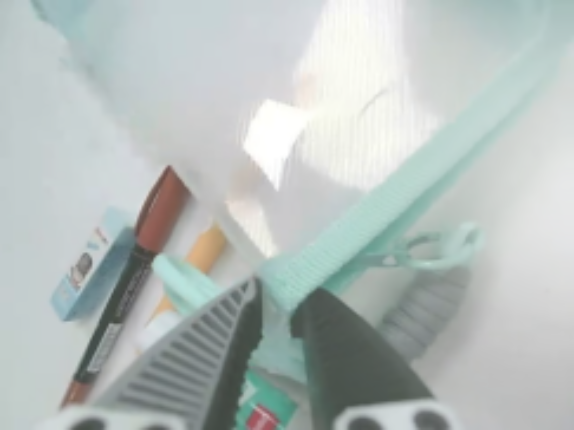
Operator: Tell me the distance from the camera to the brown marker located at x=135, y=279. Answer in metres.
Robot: The camera is 0.201 m from the brown marker located at x=135, y=279.
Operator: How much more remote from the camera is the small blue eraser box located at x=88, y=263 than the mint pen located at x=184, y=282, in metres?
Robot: Around 0.052 m deeper.
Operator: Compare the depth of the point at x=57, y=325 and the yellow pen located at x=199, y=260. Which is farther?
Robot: Farther: the point at x=57, y=325
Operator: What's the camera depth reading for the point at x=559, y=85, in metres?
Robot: That's 0.128 m.
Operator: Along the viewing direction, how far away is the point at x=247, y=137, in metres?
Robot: Approximately 0.184 m.
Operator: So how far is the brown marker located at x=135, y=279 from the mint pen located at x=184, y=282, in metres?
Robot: Somewhere around 0.062 m.
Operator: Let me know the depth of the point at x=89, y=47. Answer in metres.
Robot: About 0.242 m.
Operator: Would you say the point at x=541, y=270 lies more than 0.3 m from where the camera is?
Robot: no
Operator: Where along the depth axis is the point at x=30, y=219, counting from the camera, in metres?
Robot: The camera is 0.248 m from the point at x=30, y=219.
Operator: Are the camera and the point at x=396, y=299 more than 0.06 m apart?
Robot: yes
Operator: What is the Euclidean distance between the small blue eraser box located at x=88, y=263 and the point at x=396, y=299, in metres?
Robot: 0.150 m or so.
